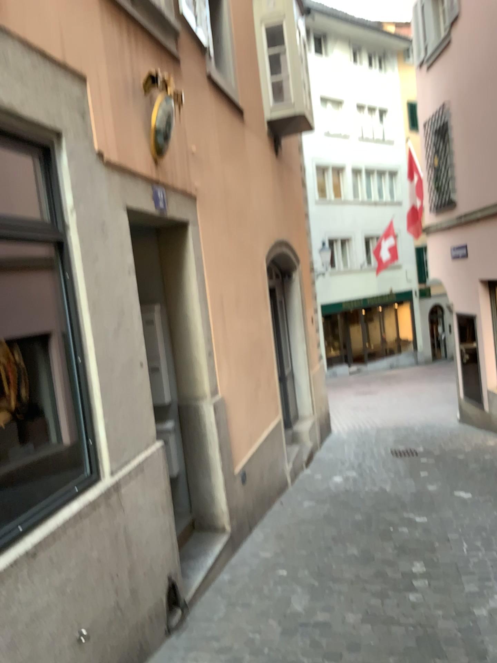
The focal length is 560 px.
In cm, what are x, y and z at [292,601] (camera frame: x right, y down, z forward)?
(27, 169, 346)

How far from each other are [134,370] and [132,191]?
1069 millimetres

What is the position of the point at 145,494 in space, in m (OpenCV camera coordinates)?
(-0.58, 0.91, 3.07)

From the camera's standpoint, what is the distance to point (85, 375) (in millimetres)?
2691

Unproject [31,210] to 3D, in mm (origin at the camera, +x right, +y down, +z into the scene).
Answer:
(-1088, -596, 2775)

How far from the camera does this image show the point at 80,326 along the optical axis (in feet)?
8.75

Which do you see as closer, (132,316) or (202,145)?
(132,316)

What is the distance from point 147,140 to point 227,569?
3.02 meters

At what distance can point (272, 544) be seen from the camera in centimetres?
443

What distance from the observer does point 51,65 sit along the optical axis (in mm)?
2574

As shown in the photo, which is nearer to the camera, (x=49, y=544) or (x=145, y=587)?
(x=49, y=544)

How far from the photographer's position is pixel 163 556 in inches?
126

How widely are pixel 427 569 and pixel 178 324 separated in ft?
8.17

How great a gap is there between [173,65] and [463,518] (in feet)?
14.0

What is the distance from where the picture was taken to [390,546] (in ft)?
13.7

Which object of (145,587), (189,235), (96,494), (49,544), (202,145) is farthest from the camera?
(202,145)

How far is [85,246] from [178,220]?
1.38m

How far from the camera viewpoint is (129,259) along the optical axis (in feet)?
10.5

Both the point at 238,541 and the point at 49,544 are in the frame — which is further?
the point at 238,541

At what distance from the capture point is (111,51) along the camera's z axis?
313cm

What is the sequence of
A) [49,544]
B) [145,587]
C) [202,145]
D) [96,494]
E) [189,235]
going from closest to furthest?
[49,544]
[96,494]
[145,587]
[189,235]
[202,145]

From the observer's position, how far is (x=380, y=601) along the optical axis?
3.37 meters

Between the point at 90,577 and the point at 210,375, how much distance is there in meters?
2.07
